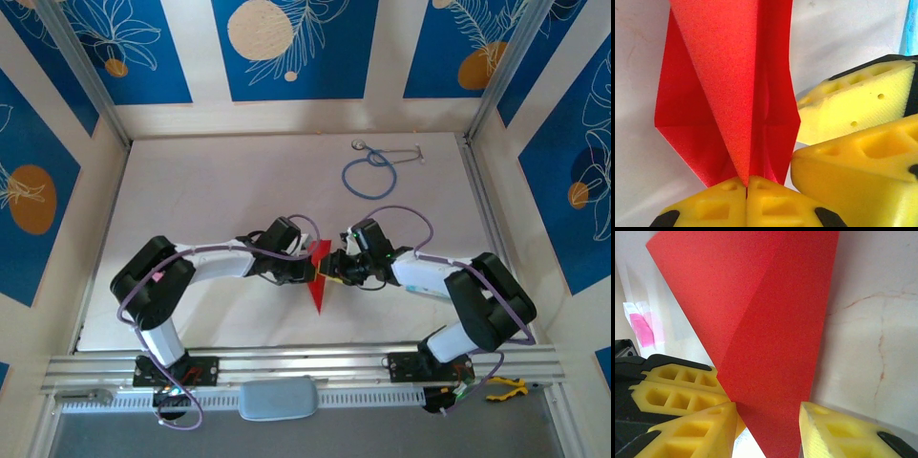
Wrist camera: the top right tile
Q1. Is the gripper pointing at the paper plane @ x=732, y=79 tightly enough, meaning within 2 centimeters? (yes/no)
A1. no

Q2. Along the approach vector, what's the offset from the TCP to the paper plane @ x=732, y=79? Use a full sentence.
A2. Only counting the approach direction, the paper plane @ x=732, y=79 is forward of the fingertip plane by 0.007 meters.

